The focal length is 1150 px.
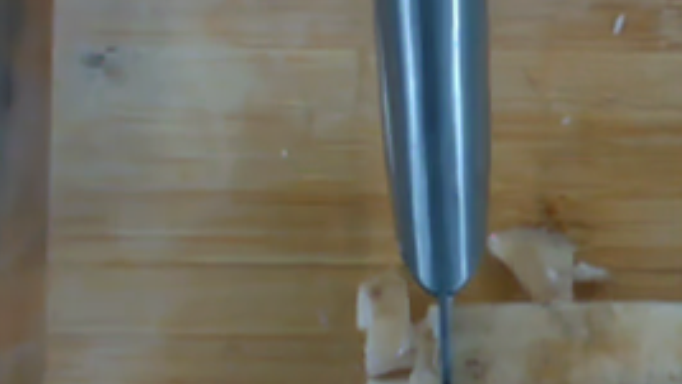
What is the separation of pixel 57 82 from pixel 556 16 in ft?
0.458

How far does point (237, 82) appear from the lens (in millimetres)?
323

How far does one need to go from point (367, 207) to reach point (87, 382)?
0.293 ft

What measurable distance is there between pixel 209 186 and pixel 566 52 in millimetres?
106

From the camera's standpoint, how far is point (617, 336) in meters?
0.292

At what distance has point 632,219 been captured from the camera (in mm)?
312

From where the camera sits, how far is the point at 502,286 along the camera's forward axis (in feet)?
1.032

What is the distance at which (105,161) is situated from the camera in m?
0.326

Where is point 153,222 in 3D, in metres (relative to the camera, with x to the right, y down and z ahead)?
(-0.051, 0.008, 0.325)

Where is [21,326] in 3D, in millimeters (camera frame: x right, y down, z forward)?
(-91, 38, 346)

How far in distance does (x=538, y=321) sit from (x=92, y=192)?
5.04 inches

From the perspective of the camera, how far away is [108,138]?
0.326 metres

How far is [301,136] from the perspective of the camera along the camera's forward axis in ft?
1.054

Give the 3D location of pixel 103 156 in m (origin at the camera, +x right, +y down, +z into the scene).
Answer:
(-0.065, -0.010, 0.326)

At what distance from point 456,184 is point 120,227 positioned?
0.177m

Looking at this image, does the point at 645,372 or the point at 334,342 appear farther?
the point at 334,342

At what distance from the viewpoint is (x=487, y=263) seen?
1.036ft

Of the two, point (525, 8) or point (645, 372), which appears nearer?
point (645, 372)

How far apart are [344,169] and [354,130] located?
0.036 feet

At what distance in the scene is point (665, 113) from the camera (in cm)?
31.1

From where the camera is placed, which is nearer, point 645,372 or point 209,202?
point 645,372
